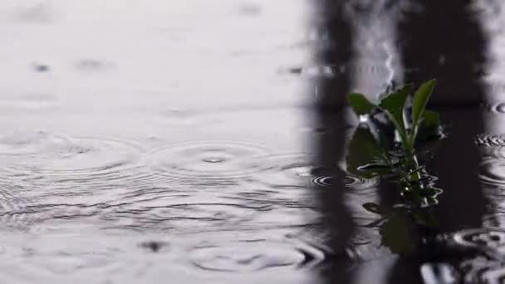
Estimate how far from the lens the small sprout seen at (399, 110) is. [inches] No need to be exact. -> I'd estimate 32 inches.
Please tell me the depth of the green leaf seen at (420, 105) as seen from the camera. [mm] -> About 802 millimetres from the camera.
